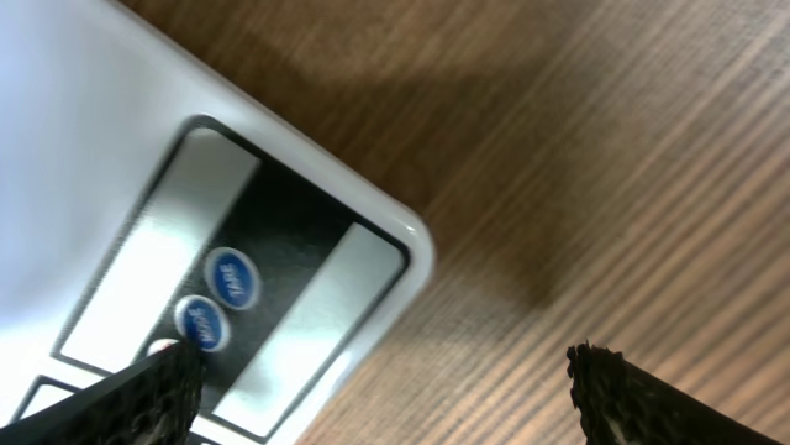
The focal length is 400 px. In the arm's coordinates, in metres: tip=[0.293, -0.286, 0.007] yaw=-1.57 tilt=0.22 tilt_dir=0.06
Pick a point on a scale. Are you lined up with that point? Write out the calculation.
Scale: pixel (182, 210)
Spot straight below the gripper: (394, 326)
Gap right in the picture ≈ -0.045 m
Gap up in the picture ≈ 0.038 m
Picture right, in the arm's axes = (cos(yaw), sin(yaw)) = (cos(-1.57), sin(-1.57)) = (0.001, -1.000)
Picture up, in the arm's axes = (-sin(yaw), cos(yaw)) = (1.000, 0.001)
Move = gap right · picture right + gap up · picture up = -0.045 · (0.001, -1.000) + 0.038 · (1.000, 0.001) = (0.038, 0.045) m
Target = tip + move = (0.293, -0.286) + (0.038, 0.045) = (0.331, -0.241) m
Length of the move = √(0.038² + 0.045²) = 0.059 m
Lined up (within 0.02 m)? 0.059 ≥ 0.02, so no
